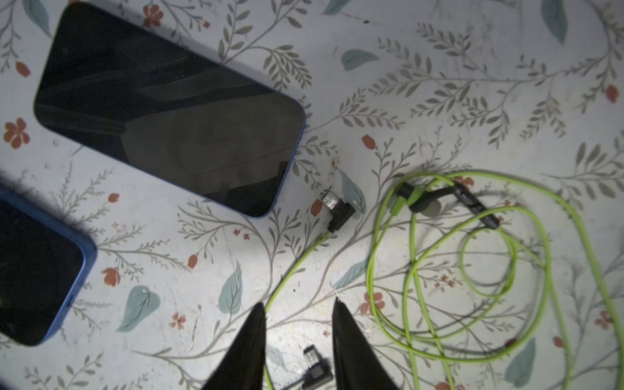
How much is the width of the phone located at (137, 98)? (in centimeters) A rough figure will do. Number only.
7

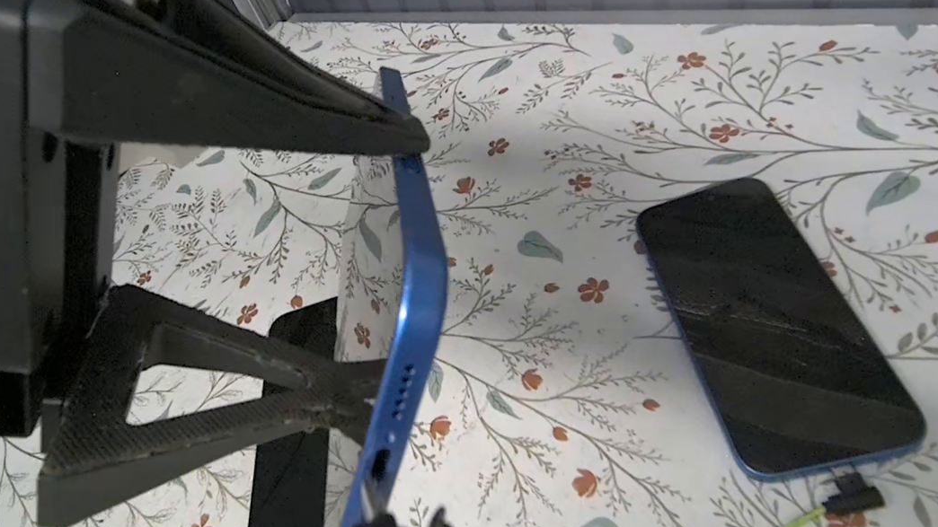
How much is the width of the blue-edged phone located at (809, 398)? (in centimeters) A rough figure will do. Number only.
7

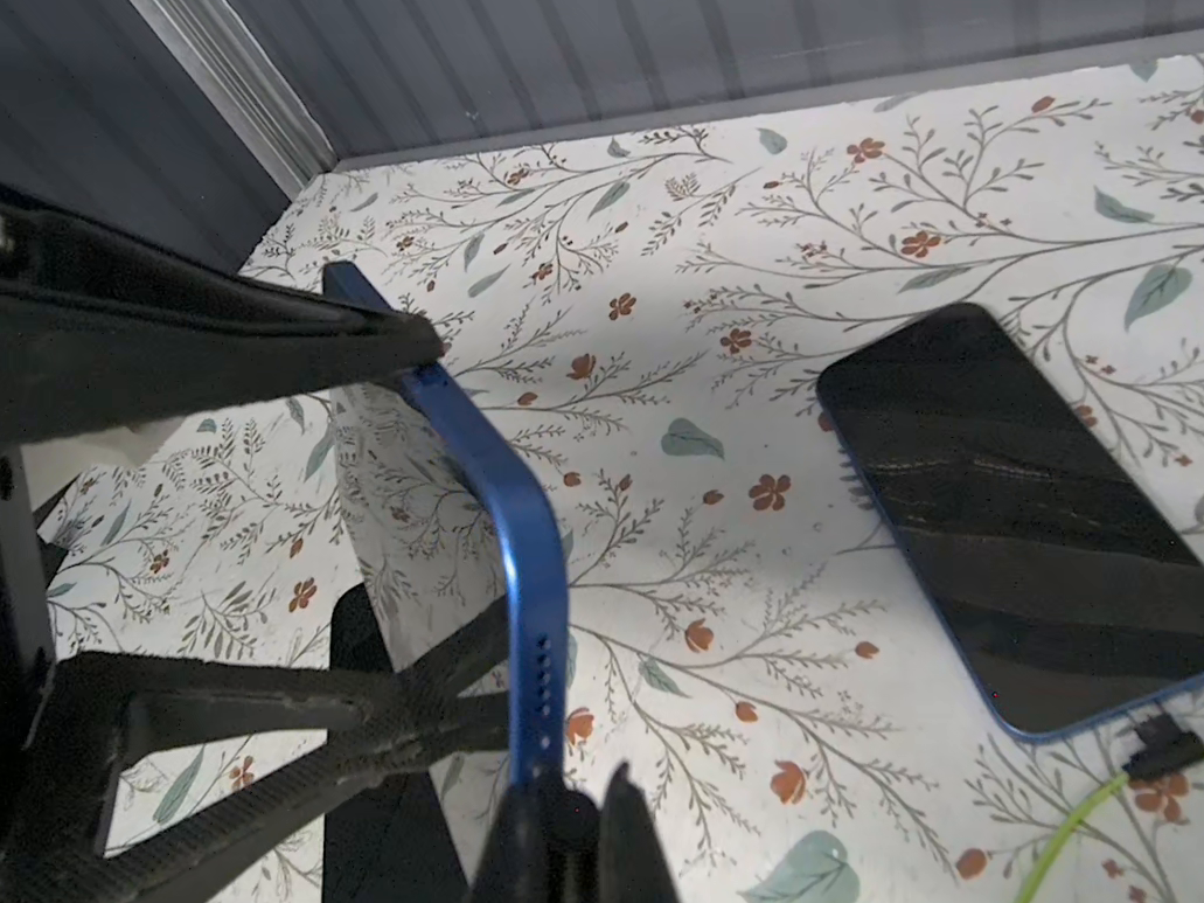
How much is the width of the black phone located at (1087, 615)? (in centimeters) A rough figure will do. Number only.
7

